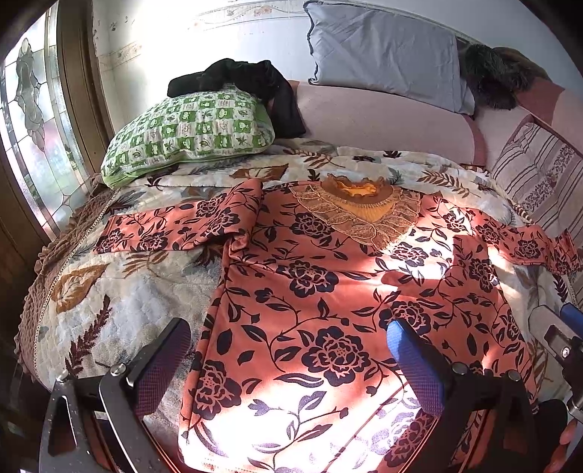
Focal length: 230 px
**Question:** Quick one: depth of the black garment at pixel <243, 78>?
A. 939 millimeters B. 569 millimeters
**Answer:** B

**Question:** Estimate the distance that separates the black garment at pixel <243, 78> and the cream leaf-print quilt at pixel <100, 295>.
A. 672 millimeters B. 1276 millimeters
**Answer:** A

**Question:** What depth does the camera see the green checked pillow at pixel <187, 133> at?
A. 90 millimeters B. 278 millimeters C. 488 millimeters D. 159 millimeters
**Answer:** C

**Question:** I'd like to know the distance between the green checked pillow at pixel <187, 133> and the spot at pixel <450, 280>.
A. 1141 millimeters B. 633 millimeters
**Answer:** B

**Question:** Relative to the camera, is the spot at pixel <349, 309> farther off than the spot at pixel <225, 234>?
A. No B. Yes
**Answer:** A

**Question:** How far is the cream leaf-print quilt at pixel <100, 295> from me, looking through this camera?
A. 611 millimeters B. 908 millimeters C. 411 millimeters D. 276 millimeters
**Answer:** D

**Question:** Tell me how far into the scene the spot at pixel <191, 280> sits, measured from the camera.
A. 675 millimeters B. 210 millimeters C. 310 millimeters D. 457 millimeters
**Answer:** C

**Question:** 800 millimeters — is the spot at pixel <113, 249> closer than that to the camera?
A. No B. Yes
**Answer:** B

